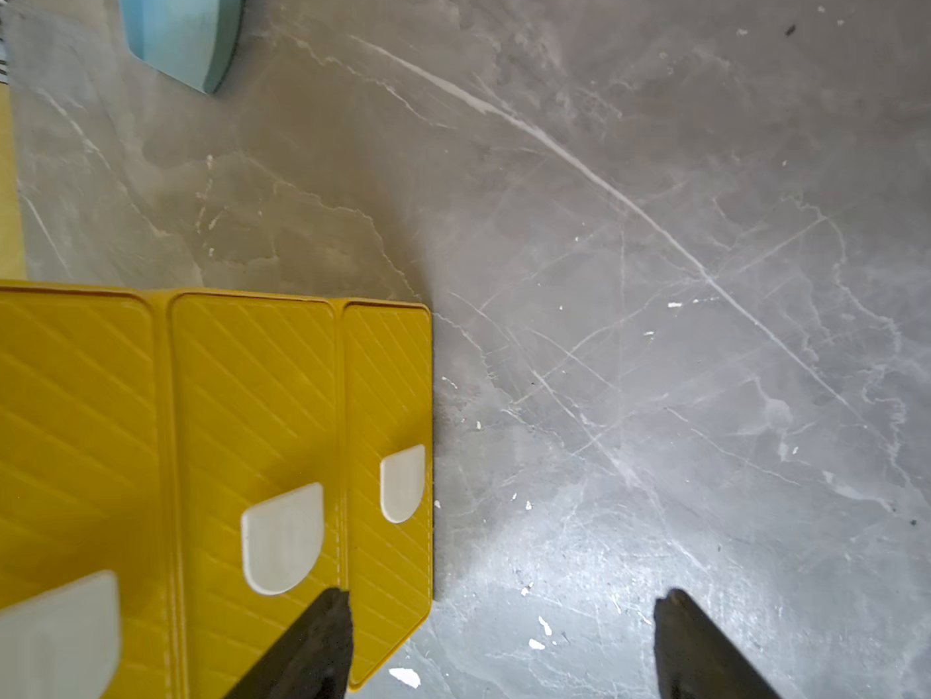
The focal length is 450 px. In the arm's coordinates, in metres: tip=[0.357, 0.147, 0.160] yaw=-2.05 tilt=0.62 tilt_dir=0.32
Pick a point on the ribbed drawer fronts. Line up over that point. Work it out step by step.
Ribbed drawer fronts: at (18, 407)
Where the gripper would land: (632, 451)
Offset right in the image ~ -0.125 m
Offset up in the image ~ 0.037 m
Image right, in the arm's axes = (cos(yaw), sin(yaw)) = (cos(-2.05), sin(-2.05)) = (-0.461, -0.887)
Image up, in the arm's axes = (-sin(yaw), cos(yaw)) = (0.887, -0.461)
Move = offset right * image right + offset up * image up = -0.125 * (-0.461, -0.887) + 0.037 * (0.887, -0.461) = (0.090, 0.094) m
Goal = tip + move = (0.357, 0.147) + (0.090, 0.094) = (0.447, 0.241) m
Length of the move = sqrt(0.090**2 + 0.094**2) = 0.130 m
Already lined up (within 0.02 m)? 0.130 >= 0.02, so no
